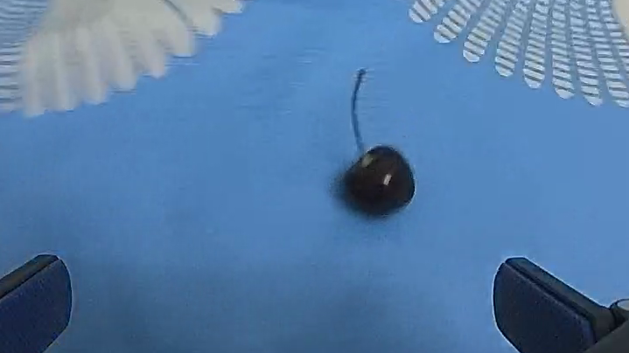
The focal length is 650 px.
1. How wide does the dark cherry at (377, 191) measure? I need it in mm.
29
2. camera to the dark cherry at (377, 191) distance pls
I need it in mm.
238
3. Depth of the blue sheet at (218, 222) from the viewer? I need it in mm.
243
